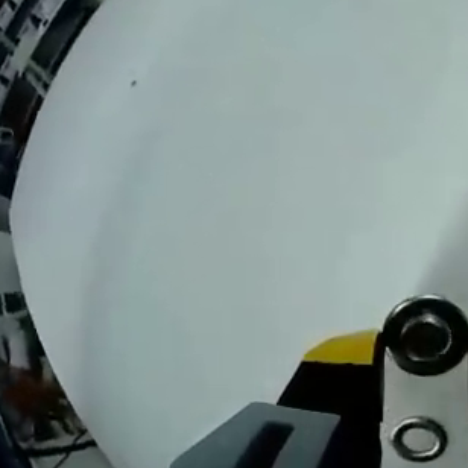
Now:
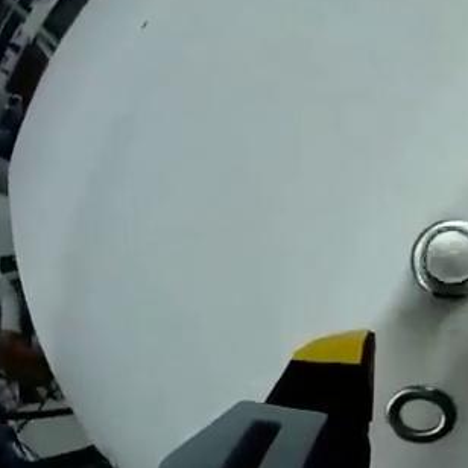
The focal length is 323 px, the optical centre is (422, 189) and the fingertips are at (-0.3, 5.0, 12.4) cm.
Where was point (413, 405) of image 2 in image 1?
[412, 433]
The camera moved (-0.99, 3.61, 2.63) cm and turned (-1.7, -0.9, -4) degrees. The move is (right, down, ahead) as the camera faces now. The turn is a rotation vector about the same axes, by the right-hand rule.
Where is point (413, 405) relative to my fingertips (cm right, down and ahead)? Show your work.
Match in image 1: (412, 433)
Lens distortion: too large to triangulate
Depth ≈ 14.2 cm
Right of the camera ≈ -0.5 cm
Down from the camera ≈ 11.3 cm
From the fingertips = (right, down, depth) − fingertips = (-0.5, 11.3, 14.2) − (-0.3, 5.0, 12.4) = (-0.2, 6.3, 1.8) cm
Is that point where the fingertips would close? no
